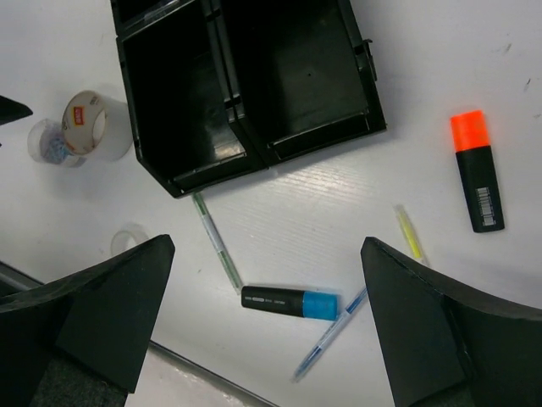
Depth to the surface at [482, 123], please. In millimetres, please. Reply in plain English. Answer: The depth of the surface at [482, 123] is 283 mm.
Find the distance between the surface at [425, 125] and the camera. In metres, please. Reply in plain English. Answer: The surface at [425, 125] lies at roughly 0.311 m from the camera.
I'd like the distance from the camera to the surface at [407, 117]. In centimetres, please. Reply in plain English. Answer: Along the camera's viewing axis, the surface at [407, 117] is 31.7 cm out.
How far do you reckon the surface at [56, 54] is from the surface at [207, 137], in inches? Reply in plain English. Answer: The surface at [207, 137] lies at a distance from the surface at [56, 54] of about 12.6 in.
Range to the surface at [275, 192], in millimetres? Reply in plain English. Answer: The camera is separated from the surface at [275, 192] by 365 mm.
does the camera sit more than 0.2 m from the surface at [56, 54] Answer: Yes
